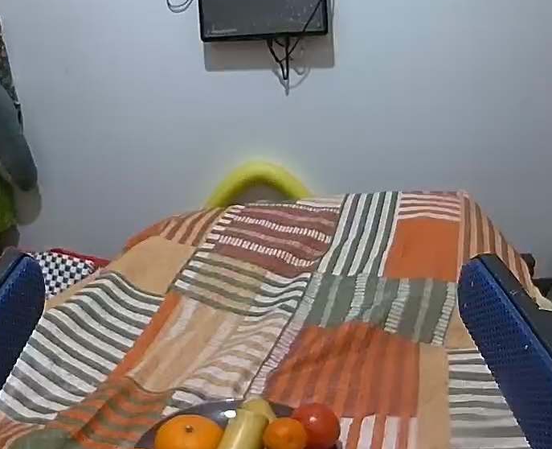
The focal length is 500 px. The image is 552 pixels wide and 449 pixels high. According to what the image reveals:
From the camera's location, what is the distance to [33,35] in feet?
5.067

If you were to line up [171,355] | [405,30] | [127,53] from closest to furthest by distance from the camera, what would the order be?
[171,355] < [405,30] < [127,53]

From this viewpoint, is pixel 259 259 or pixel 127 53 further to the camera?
pixel 127 53

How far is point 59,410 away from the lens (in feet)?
1.640

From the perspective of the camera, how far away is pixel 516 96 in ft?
4.646

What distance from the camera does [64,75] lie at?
1585mm

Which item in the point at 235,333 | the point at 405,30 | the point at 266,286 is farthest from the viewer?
the point at 405,30

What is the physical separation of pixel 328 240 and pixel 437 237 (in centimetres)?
18.6

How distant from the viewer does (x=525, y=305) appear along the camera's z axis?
0.101 m

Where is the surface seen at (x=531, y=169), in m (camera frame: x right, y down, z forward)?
(0.850, -0.147, 1.495)

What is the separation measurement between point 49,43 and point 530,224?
1.807 metres

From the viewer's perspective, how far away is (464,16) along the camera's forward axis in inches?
53.10

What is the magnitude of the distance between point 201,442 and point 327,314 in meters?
0.313

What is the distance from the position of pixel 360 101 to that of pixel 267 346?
1063 millimetres

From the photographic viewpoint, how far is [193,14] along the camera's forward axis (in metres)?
1.457

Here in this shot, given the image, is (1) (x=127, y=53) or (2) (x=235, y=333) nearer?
(2) (x=235, y=333)

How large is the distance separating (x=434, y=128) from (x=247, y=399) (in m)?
1.223

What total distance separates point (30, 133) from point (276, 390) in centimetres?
154.7

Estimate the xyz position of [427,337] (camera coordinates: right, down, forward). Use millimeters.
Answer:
(203, 159, 643)

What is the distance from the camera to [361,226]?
866mm

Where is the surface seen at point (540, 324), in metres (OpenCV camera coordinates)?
(0.056, 0.024, 0.095)

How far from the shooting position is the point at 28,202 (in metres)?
1.790

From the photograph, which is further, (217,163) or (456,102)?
(217,163)
